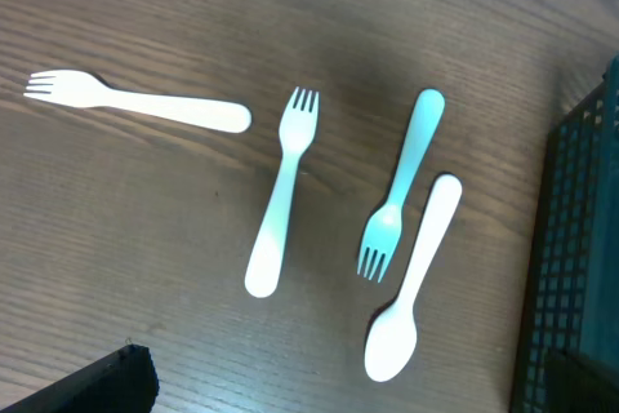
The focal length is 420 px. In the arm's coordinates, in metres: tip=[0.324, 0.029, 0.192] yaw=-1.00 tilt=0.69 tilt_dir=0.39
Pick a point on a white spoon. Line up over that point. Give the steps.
White spoon: pixel (391, 337)
Where the gripper would land: (300, 331)
Offset right in the image ≈ 0.064 m
Offset up in the image ≈ -0.003 m
Image right, in the arm's axes = (cos(yaw), sin(yaw)) = (cos(-1.00), sin(-1.00)) = (0.540, -0.841)
Image up, in the arm's axes = (-sin(yaw), cos(yaw)) = (0.841, 0.540)
Move = offset right × image right + offset up × image up = 0.064 × (0.540, -0.841) + (-0.003) × (0.841, 0.540) = (0.032, -0.055) m
Target = tip + move = (0.324, 0.029) + (0.032, -0.055) = (0.356, -0.026) m
Distance to move = √(0.032² + (-0.055)²) = 0.064 m
Already lined up (within 0.02 m)? 0.064 ≥ 0.02, so no
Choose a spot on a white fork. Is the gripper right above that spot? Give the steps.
White fork: pixel (65, 87)
Where the gripper would land: (300, 331)
Offset right in the image ≈ -0.175 m
Offset up in the image ≈ 0.168 m
Image right, in the arm's axes = (cos(yaw), sin(yaw)) = (cos(-1.00), sin(-1.00)) = (0.540, -0.841)
Image up, in the arm's axes = (-sin(yaw), cos(yaw)) = (0.841, 0.540)
Move = offset right × image right + offset up × image up = -0.175 × (0.540, -0.841) + 0.168 × (0.841, 0.540) = (0.047, 0.238) m
Target = tip + move = (0.324, 0.029) + (0.047, 0.238) = (0.371, 0.267) m
Distance to move = √(0.047² + 0.238²) = 0.243 m
Lined up (within 0.02 m)? 0.243 ≥ 0.02, so no
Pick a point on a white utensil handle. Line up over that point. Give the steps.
White utensil handle: pixel (217, 115)
Where the gripper would land: (300, 331)
Offset right in the image ≈ -0.067 m
Offset up in the image ≈ 0.153 m
Image right, in the arm's axes = (cos(yaw), sin(yaw)) = (cos(-1.00), sin(-1.00)) = (0.540, -0.841)
Image up, in the arm's axes = (-sin(yaw), cos(yaw)) = (0.841, 0.540)
Move = offset right × image right + offset up × image up = -0.067 × (0.540, -0.841) + 0.153 × (0.841, 0.540) = (0.092, 0.139) m
Target = tip + move = (0.324, 0.029) + (0.092, 0.139) = (0.416, 0.168) m
Distance to move = √(0.092² + 0.139²) = 0.167 m
Already lined up (within 0.02 m)? 0.167 ≥ 0.02, so no
